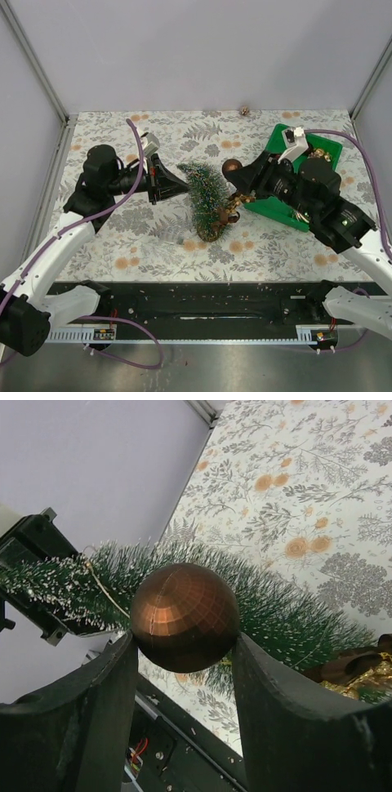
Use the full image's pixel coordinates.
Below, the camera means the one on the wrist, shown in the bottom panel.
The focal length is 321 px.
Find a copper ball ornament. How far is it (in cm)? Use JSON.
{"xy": [184, 616], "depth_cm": 12.5}
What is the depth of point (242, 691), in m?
0.116
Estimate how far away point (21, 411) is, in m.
0.629
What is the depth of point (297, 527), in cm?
54.5
